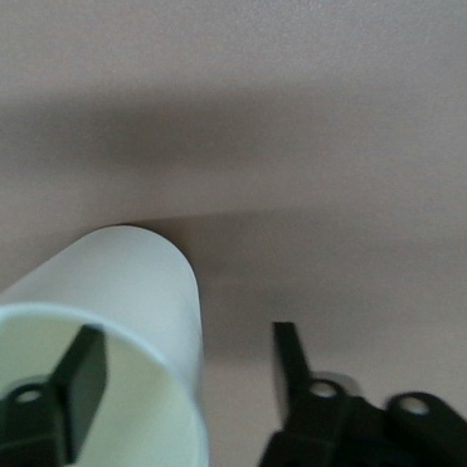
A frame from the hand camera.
the cup target offset from the jaw tips - left 0.018m / up 0.029m / back 0.018m
